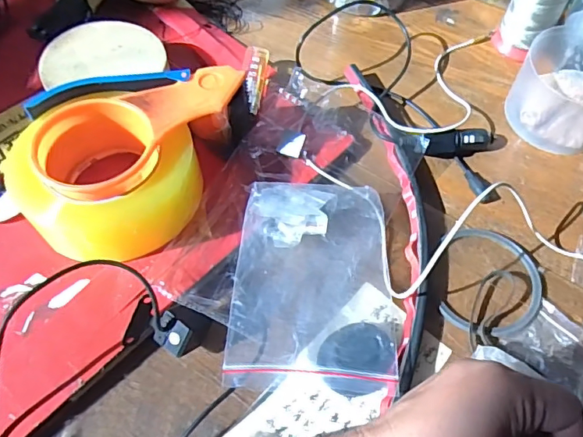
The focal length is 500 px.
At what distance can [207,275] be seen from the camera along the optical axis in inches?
14.02

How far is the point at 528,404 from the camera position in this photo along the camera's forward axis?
200mm

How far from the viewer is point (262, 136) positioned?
411 mm

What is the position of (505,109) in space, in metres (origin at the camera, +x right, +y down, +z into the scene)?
(0.201, -0.103, 0.460)

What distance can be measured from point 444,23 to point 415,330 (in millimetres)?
350

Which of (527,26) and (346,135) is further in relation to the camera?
(527,26)

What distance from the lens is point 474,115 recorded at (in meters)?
0.457

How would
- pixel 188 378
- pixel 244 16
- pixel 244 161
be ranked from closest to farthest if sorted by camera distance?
pixel 188 378
pixel 244 161
pixel 244 16

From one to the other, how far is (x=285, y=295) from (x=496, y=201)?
0.666 ft

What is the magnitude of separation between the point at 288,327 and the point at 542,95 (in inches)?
11.42

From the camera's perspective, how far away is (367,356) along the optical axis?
31.8 cm

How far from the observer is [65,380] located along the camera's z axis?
0.317 meters

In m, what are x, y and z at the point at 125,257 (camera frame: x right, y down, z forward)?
(-0.113, 0.026, 0.350)

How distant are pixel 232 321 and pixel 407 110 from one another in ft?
0.857

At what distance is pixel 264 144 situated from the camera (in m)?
0.407

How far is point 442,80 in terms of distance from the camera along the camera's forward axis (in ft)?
1.583

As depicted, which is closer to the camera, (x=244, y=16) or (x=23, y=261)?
(x=23, y=261)

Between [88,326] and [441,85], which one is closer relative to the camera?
[88,326]

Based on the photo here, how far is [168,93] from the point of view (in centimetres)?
36.7

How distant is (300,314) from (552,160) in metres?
0.275

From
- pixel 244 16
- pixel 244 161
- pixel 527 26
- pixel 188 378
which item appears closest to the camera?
pixel 188 378

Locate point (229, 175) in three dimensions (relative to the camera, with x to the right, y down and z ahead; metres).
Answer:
(-0.047, -0.033, 0.388)

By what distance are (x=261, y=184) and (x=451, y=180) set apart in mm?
165
